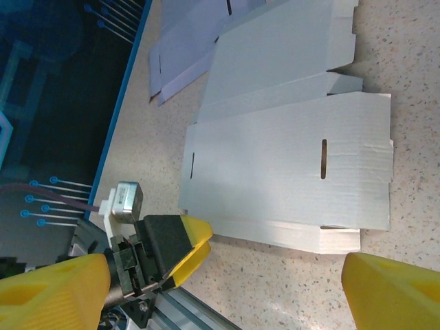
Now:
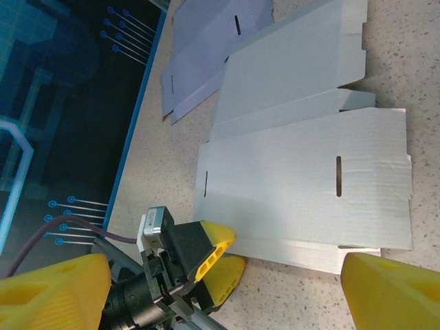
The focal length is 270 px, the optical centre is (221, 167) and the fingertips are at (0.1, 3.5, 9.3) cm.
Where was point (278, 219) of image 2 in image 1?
[263, 201]
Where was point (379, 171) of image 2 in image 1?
[363, 155]
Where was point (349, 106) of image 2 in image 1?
[337, 90]
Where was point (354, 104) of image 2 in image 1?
[342, 88]
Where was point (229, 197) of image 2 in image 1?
[216, 179]
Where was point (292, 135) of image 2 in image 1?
[280, 117]
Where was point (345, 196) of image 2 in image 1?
[329, 178]
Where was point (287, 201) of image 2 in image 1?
[272, 183]
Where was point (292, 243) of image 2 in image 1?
[276, 223]
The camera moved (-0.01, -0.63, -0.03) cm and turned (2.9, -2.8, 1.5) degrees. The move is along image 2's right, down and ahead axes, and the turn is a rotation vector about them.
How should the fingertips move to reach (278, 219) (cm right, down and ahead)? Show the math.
Same point in image 1: (263, 201)
Lens distortion: small
Corrected for the turn = (263, 201) rotated by (-2.9, 2.8, -1.5) degrees = (278, 214)
Disparity in y = 214 - 219 = -5 px, too small to triangulate
Depth by eye: about 30.0 cm
Right of the camera = (x - centre x) * depth / focal length = (278 - 221) * 30.0 / 270 = 6.3 cm
Down from the camera = (y - centre y) * depth / focal length = (219 - 167) * 30.0 / 270 = 5.8 cm
From the fingertips = (right, down, depth) - fingertips = (6.3, 5.8, 30.0) - (0.1, 3.5, 9.3) = (6.2, 2.3, 20.7) cm
Would closing now pinch that exact spot? no
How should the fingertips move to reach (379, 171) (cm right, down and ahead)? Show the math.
Same point in image 1: (363, 155)
Lens distortion: small
Corrected for the turn = (363, 155) rotated by (-2.9, 2.8, -1.5) degrees = (380, 165)
Disparity in y = 165 - 171 = -6 px, too small to triangulate
Depth by eye: about 24.4 cm
Right of the camera: about 14.5 cm
Down from the camera: about 0.3 cm
From the fingertips = (right, down, depth) - fingertips = (14.5, 0.3, 24.4) - (0.1, 3.5, 9.3) = (14.4, -3.2, 15.1) cm
Would closing now pinch that exact spot? no
